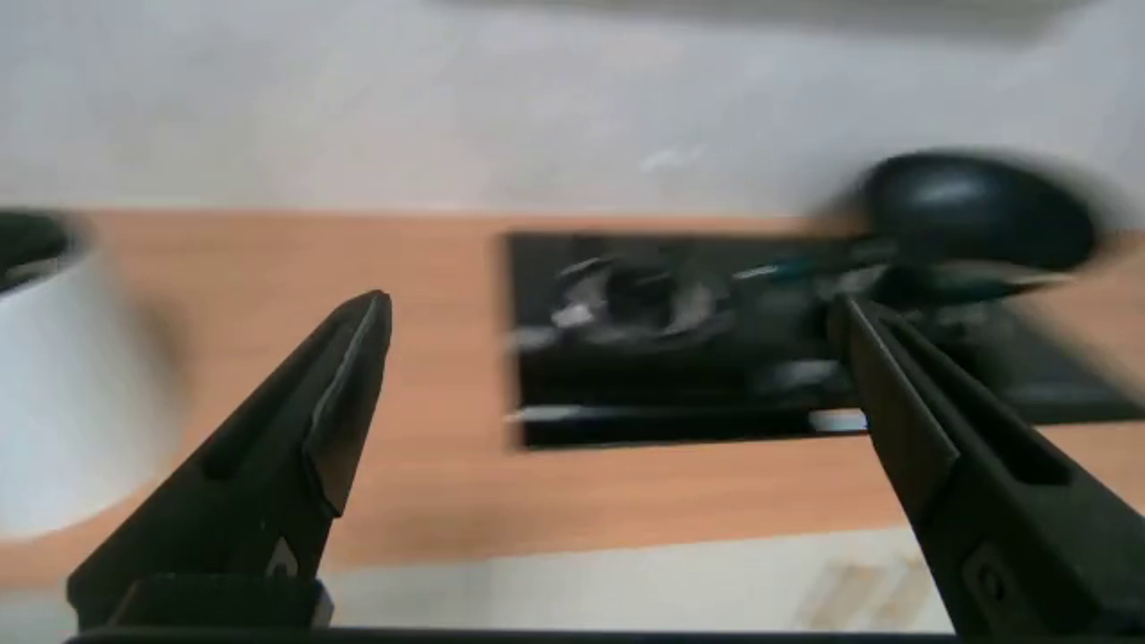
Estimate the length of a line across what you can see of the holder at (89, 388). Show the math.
Physical span ≈ 20.3 cm
Endpoints: (89, 247), (89, 516)
Span in pixels = 516 - 247 = 269 px
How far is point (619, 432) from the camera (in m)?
0.53
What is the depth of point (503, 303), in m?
0.66
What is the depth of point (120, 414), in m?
0.45
